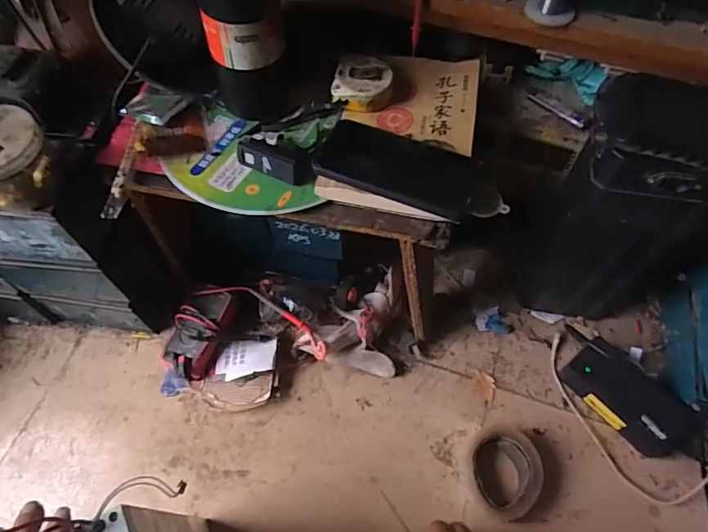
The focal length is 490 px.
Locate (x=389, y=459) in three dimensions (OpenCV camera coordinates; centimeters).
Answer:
(4.8, 26.0, 65.3)

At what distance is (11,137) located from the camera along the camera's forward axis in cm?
44.9

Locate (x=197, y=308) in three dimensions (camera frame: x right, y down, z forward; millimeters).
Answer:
(-231, 63, 718)

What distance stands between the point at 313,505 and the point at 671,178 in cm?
54.8

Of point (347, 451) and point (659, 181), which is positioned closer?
point (659, 181)

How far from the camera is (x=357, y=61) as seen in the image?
21.84 inches

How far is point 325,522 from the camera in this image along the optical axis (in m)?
0.616

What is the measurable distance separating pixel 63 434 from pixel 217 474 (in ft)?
0.736

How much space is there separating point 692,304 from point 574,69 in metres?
0.357

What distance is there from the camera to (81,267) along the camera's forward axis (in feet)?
1.902

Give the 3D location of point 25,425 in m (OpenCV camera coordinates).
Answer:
(-0.459, 0.223, 0.681)

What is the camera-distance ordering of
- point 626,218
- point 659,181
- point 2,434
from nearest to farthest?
point 659,181 → point 626,218 → point 2,434

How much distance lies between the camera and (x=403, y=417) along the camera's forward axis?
2.230ft

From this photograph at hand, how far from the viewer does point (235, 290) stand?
70.9 centimetres

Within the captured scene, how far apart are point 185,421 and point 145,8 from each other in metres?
0.513

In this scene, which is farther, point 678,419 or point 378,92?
point 678,419

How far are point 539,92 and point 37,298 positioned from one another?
2.402 ft

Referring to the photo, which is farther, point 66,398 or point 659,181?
point 66,398

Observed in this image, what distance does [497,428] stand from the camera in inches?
24.96

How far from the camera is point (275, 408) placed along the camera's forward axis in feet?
2.249

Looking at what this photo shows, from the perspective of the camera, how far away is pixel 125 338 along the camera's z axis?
738 millimetres

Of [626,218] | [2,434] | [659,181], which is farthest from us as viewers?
[2,434]

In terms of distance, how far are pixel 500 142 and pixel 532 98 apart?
0.070 metres
